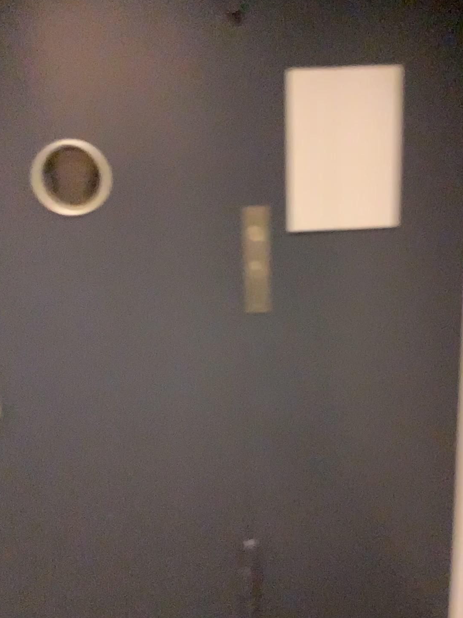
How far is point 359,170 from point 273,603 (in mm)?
1348

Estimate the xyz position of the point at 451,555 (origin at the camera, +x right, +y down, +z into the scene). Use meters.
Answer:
(0.67, 0.75, 2.09)

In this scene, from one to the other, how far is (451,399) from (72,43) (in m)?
1.44

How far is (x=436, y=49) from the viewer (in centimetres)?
184

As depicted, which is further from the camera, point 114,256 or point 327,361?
point 327,361

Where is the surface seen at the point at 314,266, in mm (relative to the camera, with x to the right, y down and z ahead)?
(238, -122, 1966)

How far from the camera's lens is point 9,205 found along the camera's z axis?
1.82 meters

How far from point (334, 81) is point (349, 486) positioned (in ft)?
3.88

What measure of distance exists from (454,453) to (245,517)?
651 mm

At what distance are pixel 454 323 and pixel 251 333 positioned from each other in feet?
1.93

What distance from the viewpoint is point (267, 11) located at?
179cm

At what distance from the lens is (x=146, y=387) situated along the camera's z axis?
1957mm

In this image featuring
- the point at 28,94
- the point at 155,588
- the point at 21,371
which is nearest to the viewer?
the point at 28,94

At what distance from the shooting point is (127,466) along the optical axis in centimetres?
201

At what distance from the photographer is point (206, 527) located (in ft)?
6.84

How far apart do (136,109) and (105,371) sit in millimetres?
715

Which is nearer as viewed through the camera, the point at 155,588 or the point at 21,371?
the point at 21,371

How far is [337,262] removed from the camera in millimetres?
1970

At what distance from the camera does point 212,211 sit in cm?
189

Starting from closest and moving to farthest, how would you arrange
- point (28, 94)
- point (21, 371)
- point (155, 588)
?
point (28, 94)
point (21, 371)
point (155, 588)

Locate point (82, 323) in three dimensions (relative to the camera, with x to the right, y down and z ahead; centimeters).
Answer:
(-41, 4, 190)

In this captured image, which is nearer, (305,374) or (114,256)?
(114,256)

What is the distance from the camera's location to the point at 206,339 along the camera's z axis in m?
1.95
